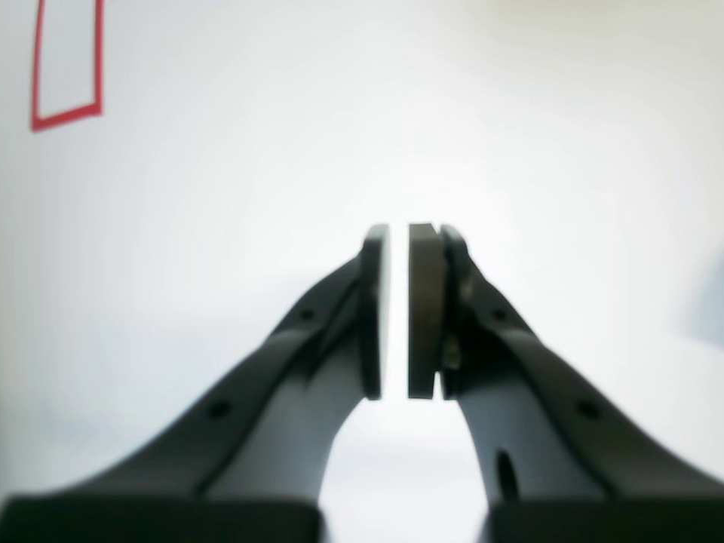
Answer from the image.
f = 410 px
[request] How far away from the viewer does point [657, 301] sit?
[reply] 14.1 centimetres
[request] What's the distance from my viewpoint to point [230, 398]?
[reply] 6.6 centimetres
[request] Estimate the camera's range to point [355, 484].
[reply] 20.5 centimetres
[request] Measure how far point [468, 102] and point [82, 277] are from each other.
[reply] 30.4 centimetres
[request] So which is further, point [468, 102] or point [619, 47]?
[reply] point [468, 102]
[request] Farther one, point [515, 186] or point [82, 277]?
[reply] point [82, 277]
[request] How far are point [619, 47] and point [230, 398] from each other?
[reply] 18.3 centimetres
